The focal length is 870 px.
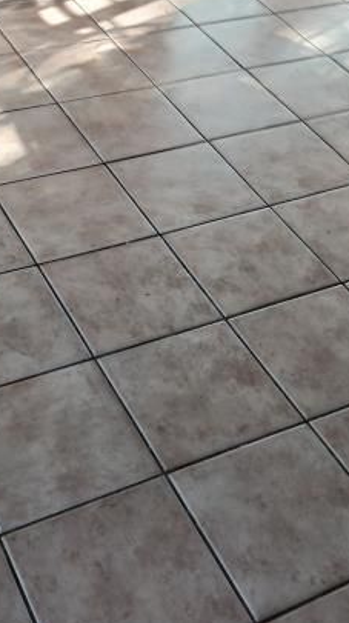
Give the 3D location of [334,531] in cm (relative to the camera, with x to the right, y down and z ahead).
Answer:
(30, 41, 160)

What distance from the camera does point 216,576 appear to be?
4.93 feet

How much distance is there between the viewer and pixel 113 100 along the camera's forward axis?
2.74 m

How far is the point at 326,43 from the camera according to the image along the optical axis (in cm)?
318

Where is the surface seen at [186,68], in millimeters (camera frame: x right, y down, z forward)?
(40, -805, 2948)

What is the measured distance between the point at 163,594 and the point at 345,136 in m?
1.70

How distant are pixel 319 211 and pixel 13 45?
127 cm

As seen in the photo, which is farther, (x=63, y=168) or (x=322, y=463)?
(x=63, y=168)

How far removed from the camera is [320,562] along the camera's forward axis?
5.07ft

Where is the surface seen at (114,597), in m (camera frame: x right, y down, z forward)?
(-0.10, 0.49, 1.45)

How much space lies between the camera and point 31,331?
1925 millimetres

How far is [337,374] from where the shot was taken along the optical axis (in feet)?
6.29

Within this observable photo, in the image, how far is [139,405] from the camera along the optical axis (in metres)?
1.79

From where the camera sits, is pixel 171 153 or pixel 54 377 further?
pixel 171 153

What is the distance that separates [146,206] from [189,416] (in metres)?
0.74

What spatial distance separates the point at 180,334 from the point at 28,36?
1.55 meters

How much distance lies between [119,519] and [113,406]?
28cm

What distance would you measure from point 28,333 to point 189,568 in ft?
2.22

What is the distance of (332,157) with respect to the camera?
2.61 m

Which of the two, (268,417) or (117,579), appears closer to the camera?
(117,579)

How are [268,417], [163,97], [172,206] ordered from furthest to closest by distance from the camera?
[163,97], [172,206], [268,417]

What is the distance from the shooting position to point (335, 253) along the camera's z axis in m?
2.25

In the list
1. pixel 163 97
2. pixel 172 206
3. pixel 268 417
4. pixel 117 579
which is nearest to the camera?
pixel 117 579
